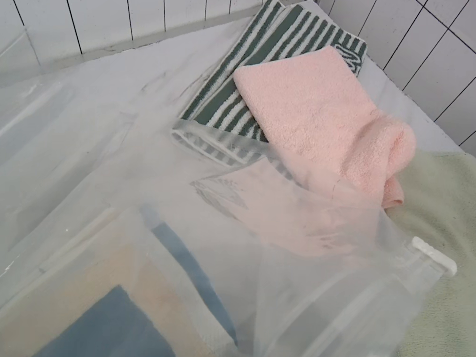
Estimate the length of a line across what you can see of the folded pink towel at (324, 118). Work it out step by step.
Physical size ≈ 24.8 cm
Opposite edges: (270, 62), (402, 200)
Apparent size = √((402 - 270)² + (200 - 62)²) = 191 px
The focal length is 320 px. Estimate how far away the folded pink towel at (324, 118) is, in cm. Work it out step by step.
Distance = focal length × physical size / apparent size = 320 × 24.8 / 191 = 41.5 cm
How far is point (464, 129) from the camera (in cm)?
52.1
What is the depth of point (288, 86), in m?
0.434
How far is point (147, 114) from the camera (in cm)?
40.1
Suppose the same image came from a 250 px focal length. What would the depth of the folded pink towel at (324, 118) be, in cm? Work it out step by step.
Distance = focal length × physical size / apparent size = 250 × 24.8 / 191 = 32.5 cm
